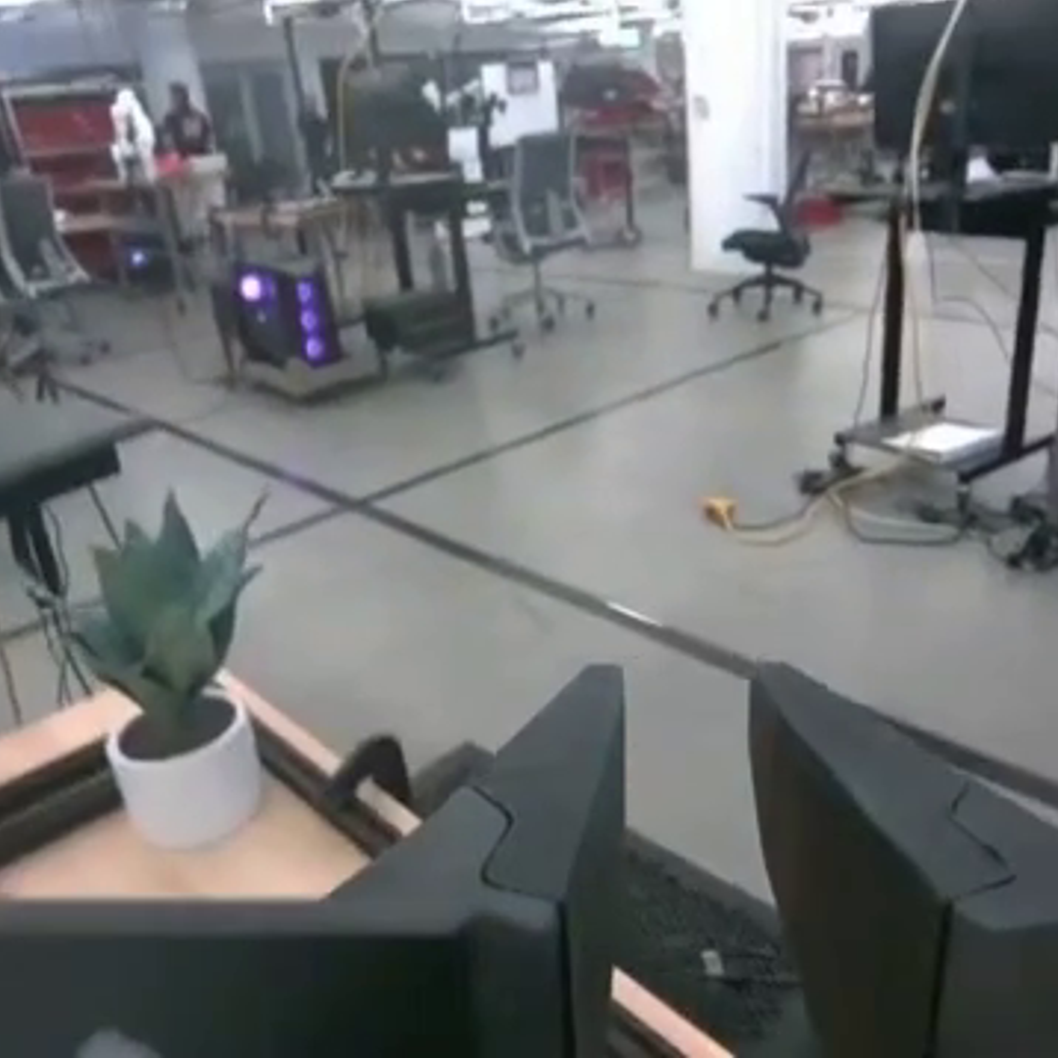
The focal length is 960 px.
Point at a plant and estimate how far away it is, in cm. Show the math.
Pixel: (155, 630)
Edges: (100, 579), (233, 628)
Size in the image = √((233 − 100)² + (628 − 579)²) = 142 px
Real size ≈ 9.3 cm
Distance = focal length × real size / size in the image = 960 × 9.3 / 142 = 62.9 cm
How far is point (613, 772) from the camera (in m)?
0.09
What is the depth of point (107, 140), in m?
4.95
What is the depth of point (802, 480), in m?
3.31
